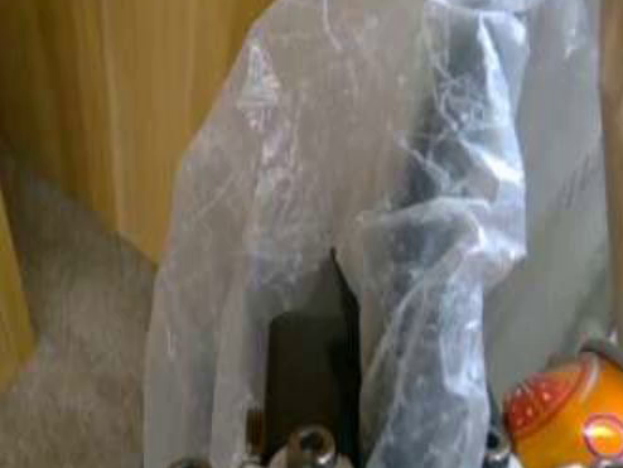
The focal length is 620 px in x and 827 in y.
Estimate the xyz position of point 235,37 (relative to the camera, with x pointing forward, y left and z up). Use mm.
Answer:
(314, 38, 73)

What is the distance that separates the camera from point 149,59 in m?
0.348

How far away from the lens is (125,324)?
41.9cm

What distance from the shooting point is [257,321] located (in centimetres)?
13.3

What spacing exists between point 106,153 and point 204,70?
11.9cm

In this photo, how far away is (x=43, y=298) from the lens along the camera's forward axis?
42.2 centimetres

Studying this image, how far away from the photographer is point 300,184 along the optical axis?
0.136 meters

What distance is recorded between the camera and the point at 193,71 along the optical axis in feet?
1.092

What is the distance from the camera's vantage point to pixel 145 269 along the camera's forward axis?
443mm

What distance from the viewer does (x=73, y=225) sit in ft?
1.485

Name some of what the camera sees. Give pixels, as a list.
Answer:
- orange can [605, 442]

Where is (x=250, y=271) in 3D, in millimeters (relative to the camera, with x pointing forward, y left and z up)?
(135, 13, -6)

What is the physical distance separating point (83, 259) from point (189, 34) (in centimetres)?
18.0
